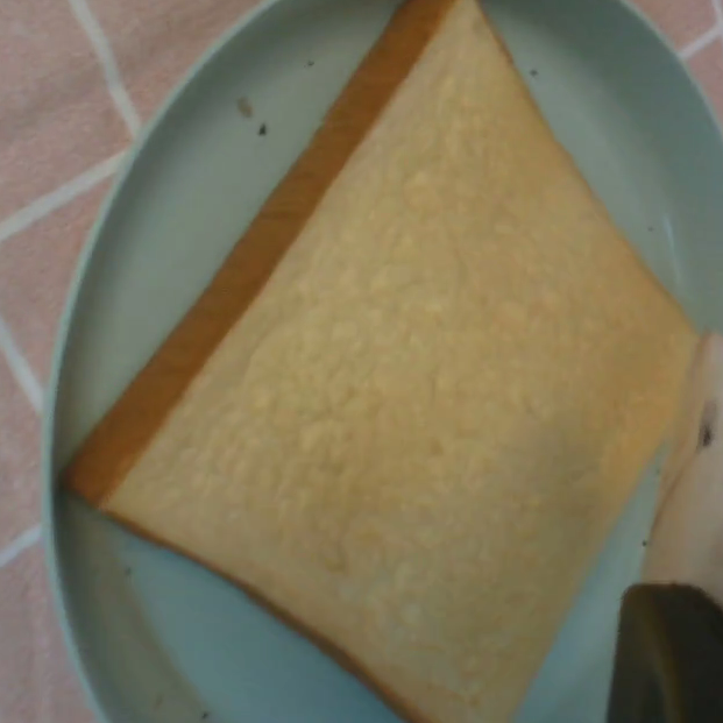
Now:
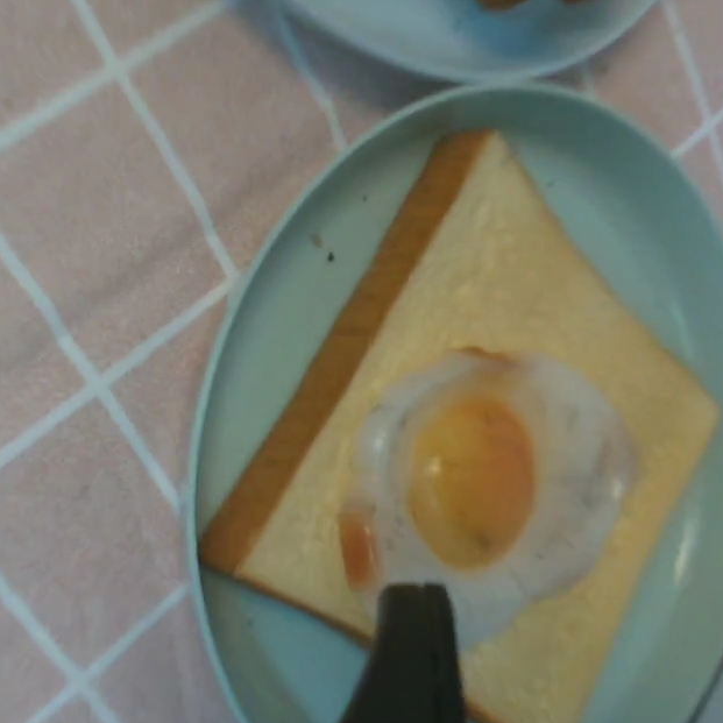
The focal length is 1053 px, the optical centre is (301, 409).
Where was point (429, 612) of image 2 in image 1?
on the gripper
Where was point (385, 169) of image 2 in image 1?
[336, 29]
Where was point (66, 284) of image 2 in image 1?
out of view
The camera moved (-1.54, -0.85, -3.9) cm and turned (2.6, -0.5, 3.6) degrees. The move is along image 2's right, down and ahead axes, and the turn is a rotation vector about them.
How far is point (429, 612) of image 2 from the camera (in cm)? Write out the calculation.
In image 1: it moves with the camera, so can't triangulate
Estimated depth ≈ 10.5 cm
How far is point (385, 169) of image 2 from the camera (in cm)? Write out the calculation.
In image 1: (336, 29)
Lens distortion: small
With the camera's turn undone = (336, 29) rotated by (-2.6, 0.5, -3.6) degrees = (323, 80)
Disparity in y = 80 - 169 = -89 px
Pixels from centre = 80 - 409 = -329 px
Depth = (focal length * move down - pixels from centre * move ahead) / disparity = (1053 * (-0.85) - (-329) * (-3.9)) / (-89) = (-895.05 - 1283.1) / (-89) = -2178.15 / (-89) = 24.5 cm
